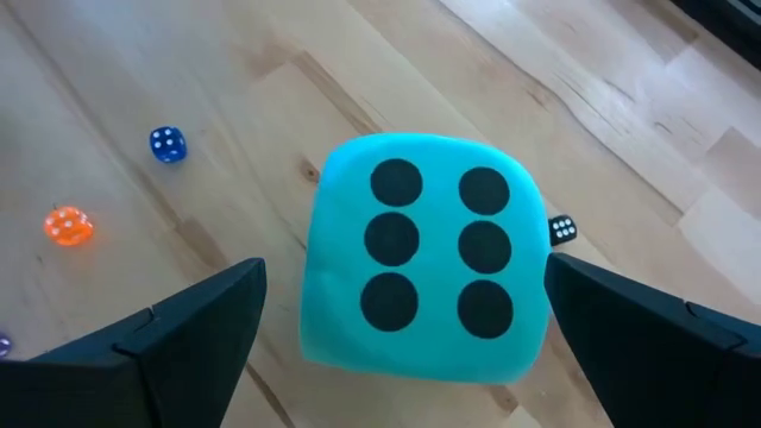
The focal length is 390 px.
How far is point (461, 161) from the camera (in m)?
0.130
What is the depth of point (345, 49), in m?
0.239
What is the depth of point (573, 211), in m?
0.215
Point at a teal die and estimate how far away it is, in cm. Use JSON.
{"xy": [416, 262], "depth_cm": 11.8}
